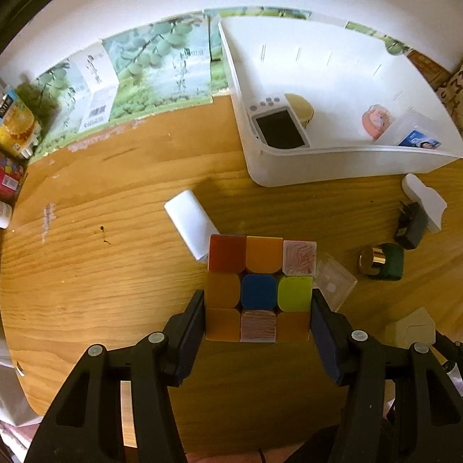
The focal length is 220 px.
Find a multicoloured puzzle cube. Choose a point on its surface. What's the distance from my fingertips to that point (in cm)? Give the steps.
Where the fingertips would meet: at (255, 295), depth ≈ 13.1 cm
Multicoloured puzzle cube: at (259, 286), depth ≈ 9.8 cm
Ahead = object depth − fingertip depth = 9.8 − 13.1 = -3.3 cm
Right of the fingertips ≈ 0.2 cm
Down from the fingertips ≈ -1.3 cm
Total distance = √(ahead² + right² + down²) = √((-3.3)² + 0.2² + (-1.3)²) = 3.6 cm
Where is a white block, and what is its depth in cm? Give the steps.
Position in the image: (191, 217)
Opposite edges: (180, 235), (208, 217)
Apparent size = √((208 − 180)² + (235 − 217)²) = 33 px
Real size ≈ 2.7 cm
Distance from the camera = focal length × real size ÷ apparent size = 220 × 2.7 ÷ 33 = 18.0 cm
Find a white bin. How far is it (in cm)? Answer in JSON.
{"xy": [355, 160], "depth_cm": 17.7}
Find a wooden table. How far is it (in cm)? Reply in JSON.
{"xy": [95, 278], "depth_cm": 19.2}
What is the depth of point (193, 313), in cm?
8.9
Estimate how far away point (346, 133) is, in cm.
25.2
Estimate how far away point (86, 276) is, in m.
0.191
